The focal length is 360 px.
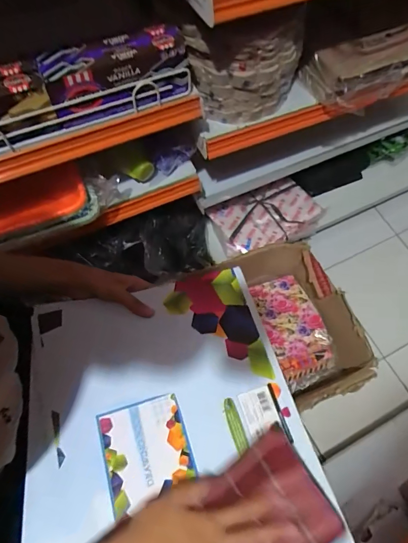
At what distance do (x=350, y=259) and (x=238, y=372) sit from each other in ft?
2.82

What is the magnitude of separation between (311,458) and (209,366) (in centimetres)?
16.6

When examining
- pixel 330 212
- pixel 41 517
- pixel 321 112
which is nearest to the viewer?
pixel 41 517

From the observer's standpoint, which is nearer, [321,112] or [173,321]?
[173,321]

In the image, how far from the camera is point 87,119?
530 mm

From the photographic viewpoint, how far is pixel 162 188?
74.6 centimetres

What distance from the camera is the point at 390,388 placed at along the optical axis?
975mm

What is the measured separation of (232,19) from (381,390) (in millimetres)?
945

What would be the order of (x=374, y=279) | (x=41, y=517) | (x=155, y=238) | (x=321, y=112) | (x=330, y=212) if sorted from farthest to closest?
(x=374, y=279) > (x=330, y=212) > (x=155, y=238) > (x=321, y=112) > (x=41, y=517)

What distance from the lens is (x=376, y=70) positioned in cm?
69.1

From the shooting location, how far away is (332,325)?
0.93 meters

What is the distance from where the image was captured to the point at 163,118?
23.16 inches

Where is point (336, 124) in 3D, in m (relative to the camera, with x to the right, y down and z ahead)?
(0.338, -0.374, 0.907)

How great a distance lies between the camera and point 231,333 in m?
0.49

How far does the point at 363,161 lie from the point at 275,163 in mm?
350

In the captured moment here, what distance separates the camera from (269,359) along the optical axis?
48.5cm

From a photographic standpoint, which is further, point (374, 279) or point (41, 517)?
point (374, 279)

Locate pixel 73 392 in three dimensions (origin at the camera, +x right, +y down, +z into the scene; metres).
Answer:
(-0.161, 0.149, 0.439)

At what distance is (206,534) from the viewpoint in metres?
0.36

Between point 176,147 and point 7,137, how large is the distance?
0.31m

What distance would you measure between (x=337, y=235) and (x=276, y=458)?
1.05 metres

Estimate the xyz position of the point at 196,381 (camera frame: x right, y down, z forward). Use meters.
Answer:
(-0.010, 0.143, 0.460)
